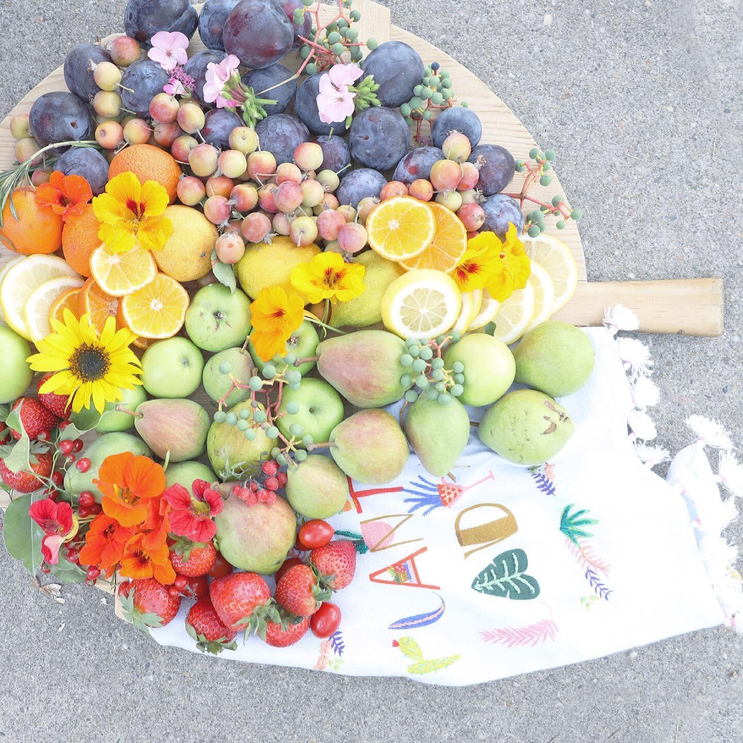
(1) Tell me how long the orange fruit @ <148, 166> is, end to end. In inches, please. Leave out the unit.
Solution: 2.2
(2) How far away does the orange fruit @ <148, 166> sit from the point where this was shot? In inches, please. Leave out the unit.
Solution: 26.6
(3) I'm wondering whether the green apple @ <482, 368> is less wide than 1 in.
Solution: no
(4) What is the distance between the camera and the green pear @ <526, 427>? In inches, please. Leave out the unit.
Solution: 27.3
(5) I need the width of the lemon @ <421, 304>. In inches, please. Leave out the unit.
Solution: 2.5
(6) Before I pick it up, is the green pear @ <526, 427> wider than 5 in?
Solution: no
